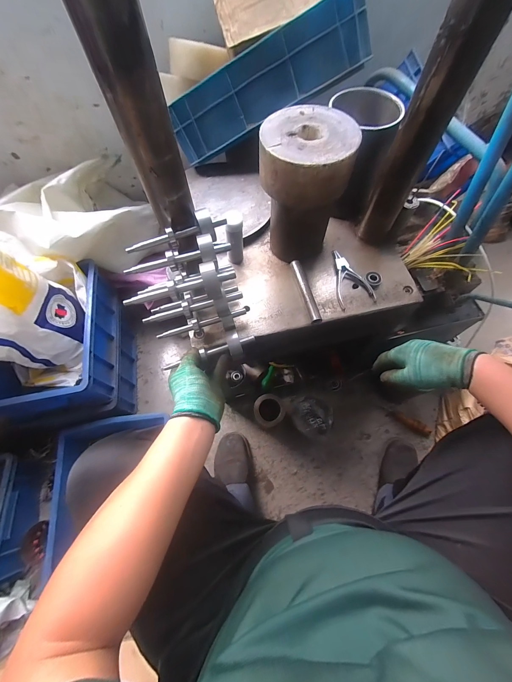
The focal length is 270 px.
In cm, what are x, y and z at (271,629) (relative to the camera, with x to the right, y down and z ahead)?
(1.5, 27.9, 26.0)

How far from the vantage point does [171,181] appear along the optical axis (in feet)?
1.249

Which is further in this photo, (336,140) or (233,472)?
(233,472)

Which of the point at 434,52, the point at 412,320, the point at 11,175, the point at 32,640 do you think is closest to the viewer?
the point at 32,640

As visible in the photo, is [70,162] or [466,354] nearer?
[466,354]

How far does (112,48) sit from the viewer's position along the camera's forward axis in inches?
9.87

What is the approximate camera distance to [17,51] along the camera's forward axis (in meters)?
0.665

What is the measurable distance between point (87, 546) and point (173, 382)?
0.202 metres

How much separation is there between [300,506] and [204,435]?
57.2cm

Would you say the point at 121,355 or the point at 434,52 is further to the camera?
the point at 121,355

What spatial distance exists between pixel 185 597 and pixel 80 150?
3.876 ft

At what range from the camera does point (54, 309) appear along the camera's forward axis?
694mm

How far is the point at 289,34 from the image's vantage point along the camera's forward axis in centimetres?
51.4

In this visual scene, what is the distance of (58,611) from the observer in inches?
10.04

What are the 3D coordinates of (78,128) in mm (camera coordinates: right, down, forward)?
(-554, -660, 838)

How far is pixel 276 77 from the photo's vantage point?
0.551 metres

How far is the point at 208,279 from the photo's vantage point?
1.227ft

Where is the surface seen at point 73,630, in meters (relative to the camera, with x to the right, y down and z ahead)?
(-0.169, 0.268, 0.249)

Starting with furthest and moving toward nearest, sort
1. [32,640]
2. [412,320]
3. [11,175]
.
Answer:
1. [11,175]
2. [412,320]
3. [32,640]

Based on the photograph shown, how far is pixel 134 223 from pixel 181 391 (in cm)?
65.9

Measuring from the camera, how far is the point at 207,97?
56.3 cm

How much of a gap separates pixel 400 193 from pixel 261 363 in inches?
23.13

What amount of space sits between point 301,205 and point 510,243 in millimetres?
1237
